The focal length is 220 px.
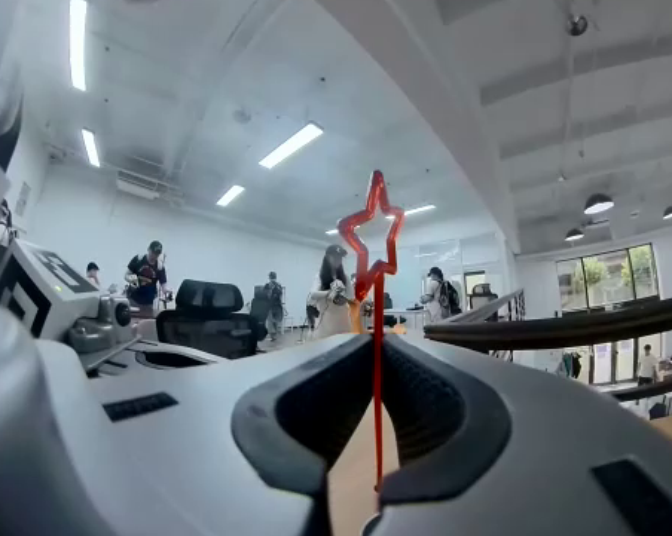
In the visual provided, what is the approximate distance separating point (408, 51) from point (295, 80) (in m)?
2.404

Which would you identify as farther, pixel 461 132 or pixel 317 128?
pixel 317 128

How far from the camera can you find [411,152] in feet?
12.490

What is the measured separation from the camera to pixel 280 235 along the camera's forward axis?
702.9cm

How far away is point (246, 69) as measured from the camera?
2.185 metres

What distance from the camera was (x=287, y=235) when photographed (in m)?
7.105

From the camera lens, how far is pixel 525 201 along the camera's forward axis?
15.272 feet

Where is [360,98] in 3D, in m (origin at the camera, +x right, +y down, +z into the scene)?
(0.266, -2.418, 2.668)

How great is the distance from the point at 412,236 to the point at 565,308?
5.554m

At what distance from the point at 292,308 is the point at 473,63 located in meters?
7.372

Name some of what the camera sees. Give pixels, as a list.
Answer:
- stick (376, 397)

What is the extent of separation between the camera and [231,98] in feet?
8.917

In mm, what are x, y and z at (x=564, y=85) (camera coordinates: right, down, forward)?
(3130, -2476, 1470)

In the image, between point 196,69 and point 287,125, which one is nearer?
point 196,69

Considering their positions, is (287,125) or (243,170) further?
(243,170)

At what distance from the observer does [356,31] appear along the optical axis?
65.7cm

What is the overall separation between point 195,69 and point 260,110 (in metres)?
1.183

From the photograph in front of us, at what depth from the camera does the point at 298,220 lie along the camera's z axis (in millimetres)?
7257
